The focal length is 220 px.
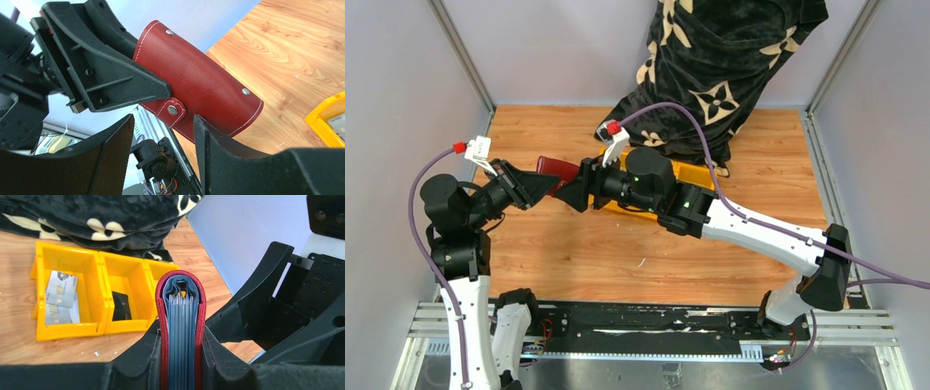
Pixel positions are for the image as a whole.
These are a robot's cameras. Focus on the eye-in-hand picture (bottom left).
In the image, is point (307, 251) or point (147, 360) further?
point (307, 251)

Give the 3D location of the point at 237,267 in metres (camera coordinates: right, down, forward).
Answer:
(0.292, -0.112, 0.968)

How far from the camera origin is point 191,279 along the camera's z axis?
10.8 centimetres

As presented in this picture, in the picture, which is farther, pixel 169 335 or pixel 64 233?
pixel 64 233

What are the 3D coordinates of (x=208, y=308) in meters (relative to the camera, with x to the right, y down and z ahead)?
(0.128, 0.058, 0.764)

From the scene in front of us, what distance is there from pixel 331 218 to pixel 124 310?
1.525 ft

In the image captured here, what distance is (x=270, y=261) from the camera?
0.632ft

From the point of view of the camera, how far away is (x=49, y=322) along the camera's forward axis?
1.417ft

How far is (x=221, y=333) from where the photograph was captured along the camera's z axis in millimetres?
187

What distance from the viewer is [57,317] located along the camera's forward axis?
1.463ft

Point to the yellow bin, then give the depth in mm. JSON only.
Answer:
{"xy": [67, 332], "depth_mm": 414}

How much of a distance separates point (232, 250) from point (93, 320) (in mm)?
706

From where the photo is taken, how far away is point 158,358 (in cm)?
8.9

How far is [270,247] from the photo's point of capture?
0.201 metres

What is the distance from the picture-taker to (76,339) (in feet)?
1.478

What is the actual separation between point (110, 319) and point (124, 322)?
0.126 ft

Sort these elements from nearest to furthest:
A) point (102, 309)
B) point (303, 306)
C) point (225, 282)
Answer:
point (303, 306), point (102, 309), point (225, 282)

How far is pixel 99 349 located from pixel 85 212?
12.15 inches
